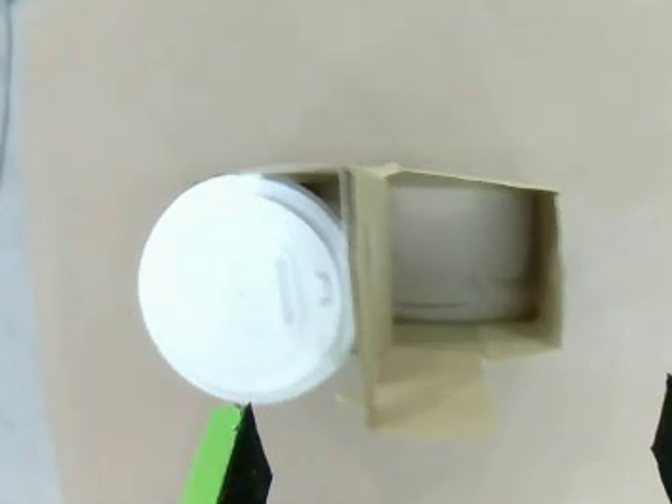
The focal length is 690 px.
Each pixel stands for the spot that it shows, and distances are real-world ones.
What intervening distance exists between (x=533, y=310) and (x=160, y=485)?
0.926 ft

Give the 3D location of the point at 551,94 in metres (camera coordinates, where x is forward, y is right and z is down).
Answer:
(0.418, 0.136, -0.101)

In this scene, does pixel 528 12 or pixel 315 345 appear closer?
pixel 315 345

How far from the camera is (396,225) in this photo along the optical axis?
433mm

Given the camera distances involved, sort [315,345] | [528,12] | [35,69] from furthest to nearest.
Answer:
[35,69], [528,12], [315,345]

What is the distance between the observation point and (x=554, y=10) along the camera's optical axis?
1.364 ft

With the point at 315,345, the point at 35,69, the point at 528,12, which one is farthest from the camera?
the point at 35,69

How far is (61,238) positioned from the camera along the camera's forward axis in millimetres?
463

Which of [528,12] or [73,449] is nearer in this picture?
[528,12]

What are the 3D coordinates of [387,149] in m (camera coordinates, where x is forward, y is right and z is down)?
(0.433, 0.032, -0.065)

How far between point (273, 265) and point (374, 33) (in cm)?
23.1

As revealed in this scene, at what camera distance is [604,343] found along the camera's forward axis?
417 millimetres

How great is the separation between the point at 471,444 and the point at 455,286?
104 mm

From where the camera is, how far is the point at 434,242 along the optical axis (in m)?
0.430

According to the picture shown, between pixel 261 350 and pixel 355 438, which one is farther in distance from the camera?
pixel 355 438

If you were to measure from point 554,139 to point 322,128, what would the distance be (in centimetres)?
14.9

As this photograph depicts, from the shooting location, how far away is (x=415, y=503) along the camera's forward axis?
436 mm

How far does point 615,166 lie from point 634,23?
0.324 feet

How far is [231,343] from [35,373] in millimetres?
1362

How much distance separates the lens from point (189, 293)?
0.266m

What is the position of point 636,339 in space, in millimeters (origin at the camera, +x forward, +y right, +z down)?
(414, 193, 58)

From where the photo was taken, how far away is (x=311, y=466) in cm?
44.4

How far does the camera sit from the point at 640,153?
411mm
